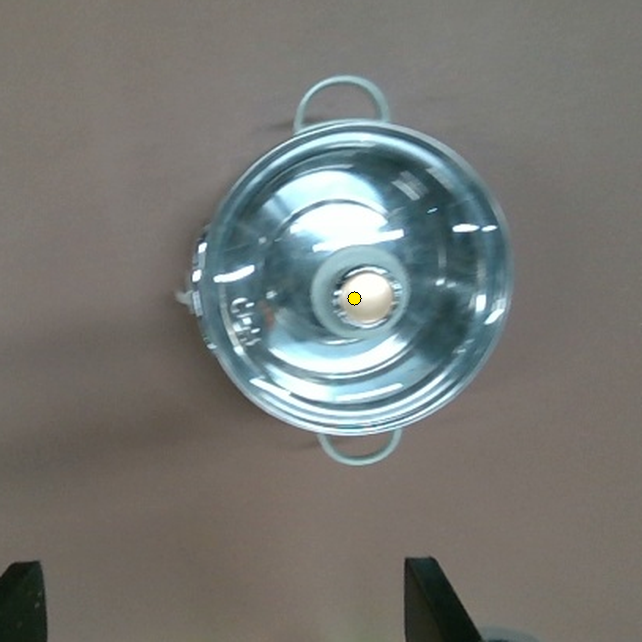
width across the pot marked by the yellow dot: 0.251 m.
